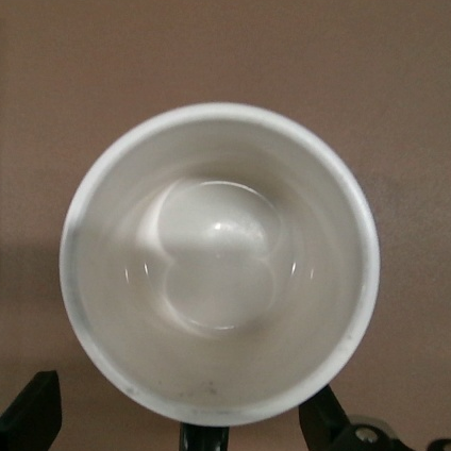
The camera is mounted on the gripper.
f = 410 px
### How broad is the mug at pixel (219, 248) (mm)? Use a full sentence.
The width of the mug at pixel (219, 248) is 98 millimeters.

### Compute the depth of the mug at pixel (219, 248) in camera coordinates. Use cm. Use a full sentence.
The z-distance from the camera to the mug at pixel (219, 248) is 20.1 centimeters.

